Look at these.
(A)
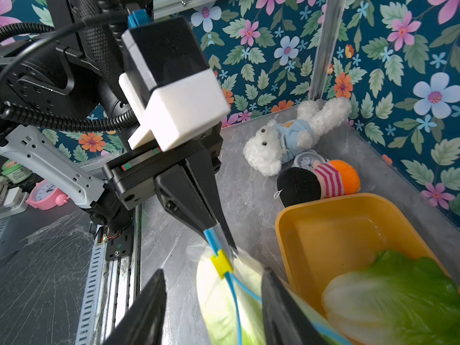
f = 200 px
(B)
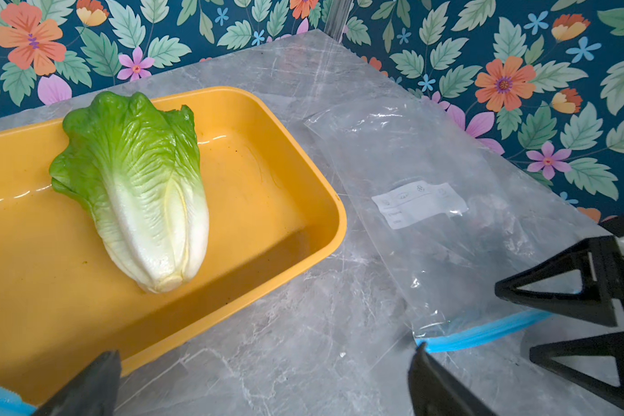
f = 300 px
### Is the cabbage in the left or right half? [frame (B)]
left

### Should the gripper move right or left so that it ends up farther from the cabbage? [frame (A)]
left

